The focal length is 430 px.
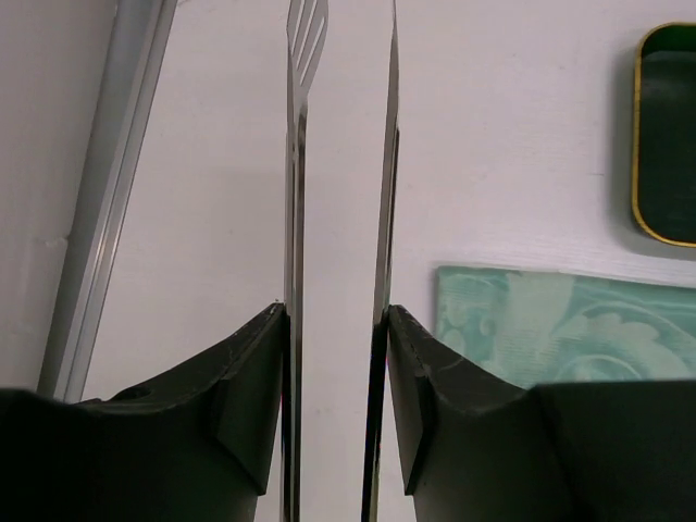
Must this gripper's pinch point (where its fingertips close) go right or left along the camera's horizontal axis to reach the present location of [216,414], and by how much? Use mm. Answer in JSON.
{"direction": "left", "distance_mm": 17}

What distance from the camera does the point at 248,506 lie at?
9.4 cm

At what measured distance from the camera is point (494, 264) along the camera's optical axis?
1.096 ft

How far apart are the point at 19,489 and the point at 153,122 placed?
426mm

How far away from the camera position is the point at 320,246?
353 millimetres

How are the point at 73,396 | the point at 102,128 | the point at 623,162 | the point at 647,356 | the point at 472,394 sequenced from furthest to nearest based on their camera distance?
the point at 102,128, the point at 73,396, the point at 623,162, the point at 647,356, the point at 472,394

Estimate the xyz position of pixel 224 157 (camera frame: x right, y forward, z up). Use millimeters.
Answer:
(-113, 380, 99)

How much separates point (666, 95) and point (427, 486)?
1.343 ft

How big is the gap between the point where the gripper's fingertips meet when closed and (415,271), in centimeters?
19.9

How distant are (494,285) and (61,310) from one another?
400mm

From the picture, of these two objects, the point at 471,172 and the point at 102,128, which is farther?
the point at 102,128

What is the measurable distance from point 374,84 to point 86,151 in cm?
29.9

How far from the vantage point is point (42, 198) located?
1.259 feet

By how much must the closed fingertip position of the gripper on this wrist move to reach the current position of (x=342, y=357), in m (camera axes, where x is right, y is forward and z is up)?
(-0.001, 0.184, -0.054)

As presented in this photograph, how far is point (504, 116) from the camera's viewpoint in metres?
0.358

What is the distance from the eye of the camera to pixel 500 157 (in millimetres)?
351

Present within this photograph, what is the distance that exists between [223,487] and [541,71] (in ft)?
1.310

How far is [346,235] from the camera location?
352 millimetres

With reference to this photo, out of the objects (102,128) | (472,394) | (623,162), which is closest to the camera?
(472,394)

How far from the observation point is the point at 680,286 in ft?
1.027

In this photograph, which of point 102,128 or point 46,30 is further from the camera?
point 102,128

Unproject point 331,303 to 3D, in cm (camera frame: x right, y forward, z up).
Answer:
(-1.6, 34.3, -3.0)

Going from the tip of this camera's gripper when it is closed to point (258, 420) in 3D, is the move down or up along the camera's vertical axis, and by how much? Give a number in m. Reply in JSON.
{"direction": "down", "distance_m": 0.021}

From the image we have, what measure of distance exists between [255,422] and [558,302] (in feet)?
0.914

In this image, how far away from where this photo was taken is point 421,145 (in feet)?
1.185

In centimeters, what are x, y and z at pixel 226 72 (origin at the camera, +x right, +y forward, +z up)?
(-11.7, 39.9, 18.4)

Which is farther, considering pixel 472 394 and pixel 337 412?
pixel 337 412
